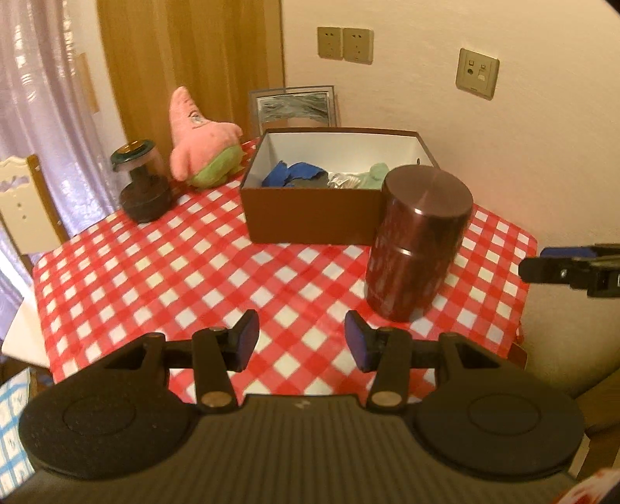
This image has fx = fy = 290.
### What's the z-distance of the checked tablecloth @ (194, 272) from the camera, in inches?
Roughly 18.5 inches.

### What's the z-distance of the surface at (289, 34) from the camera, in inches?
Roughly 26.1 inches.

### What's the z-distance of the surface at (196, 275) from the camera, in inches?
Roughly 18.3 inches.

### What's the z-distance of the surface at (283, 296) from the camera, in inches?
Roughly 17.0 inches.

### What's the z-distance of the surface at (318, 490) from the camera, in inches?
Roughly 1.4 inches.

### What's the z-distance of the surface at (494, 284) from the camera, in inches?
Roughly 16.9 inches.

